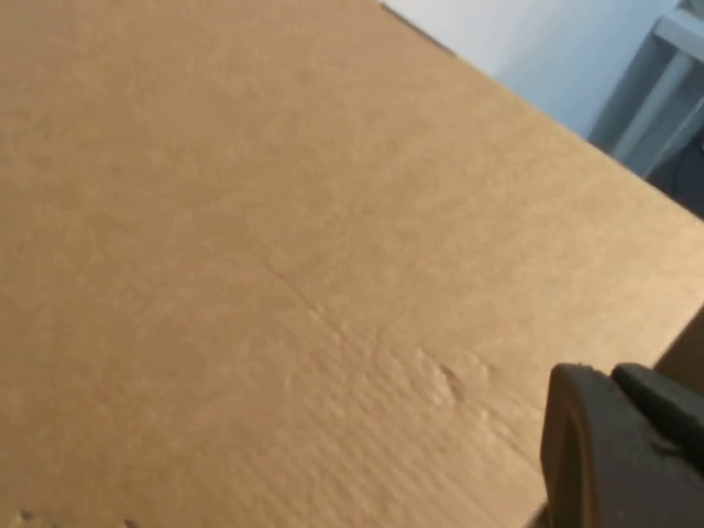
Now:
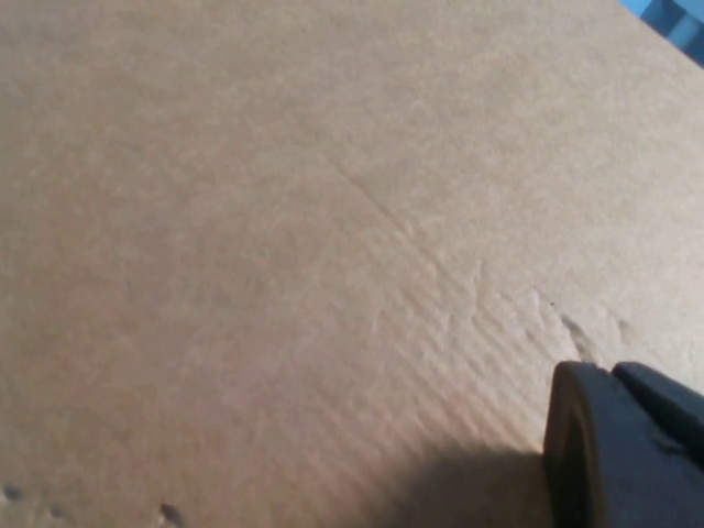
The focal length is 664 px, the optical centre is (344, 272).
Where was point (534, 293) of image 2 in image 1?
[418, 349]
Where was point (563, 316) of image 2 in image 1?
[441, 365]
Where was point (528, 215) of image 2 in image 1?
[419, 288]
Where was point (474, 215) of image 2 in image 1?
[374, 292]
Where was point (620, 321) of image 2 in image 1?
[490, 367]
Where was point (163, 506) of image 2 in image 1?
[126, 521]
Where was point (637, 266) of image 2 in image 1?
[509, 321]
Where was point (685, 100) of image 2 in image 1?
[570, 177]
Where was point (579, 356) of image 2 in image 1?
[452, 396]
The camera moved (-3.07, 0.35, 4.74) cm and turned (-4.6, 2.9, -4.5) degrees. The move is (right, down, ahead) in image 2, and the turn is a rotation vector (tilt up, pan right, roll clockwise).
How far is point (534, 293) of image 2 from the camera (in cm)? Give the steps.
Same point in image 1: (418, 349)
Lens distortion: small
Corrected for the turn = (418, 349) rotated by (4.6, -2.9, 4.5) degrees = (380, 299)
Parallax in x = 380 - 534 = -154 px
Pixels from centre = 380 - 344 = 36 px
Depth = (focal length × move right - pixels from centre × move ahead) / parallax = (664 × (-3.07) - 36 × 4.74) / (-154) = (-2038.48 - 170.64) / (-154) = -2209.12 / (-154) = 14.3 cm
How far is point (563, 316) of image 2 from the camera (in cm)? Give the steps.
Same point in image 1: (441, 365)
Lens distortion: small
Corrected for the turn = (441, 365) rotated by (4.6, -2.9, 4.5) degrees = (401, 317)
Parallax in x = 401 - 563 = -162 px
Pixels from centre = 401 - 344 = 57 px
Depth = (focal length × move right - pixels from centre × move ahead) / parallax = (664 × (-3.07) - 57 × 4.74) / (-162) = (-2038.48 - 270.18) / (-162) = -2308.66 / (-162) = 14.3 cm
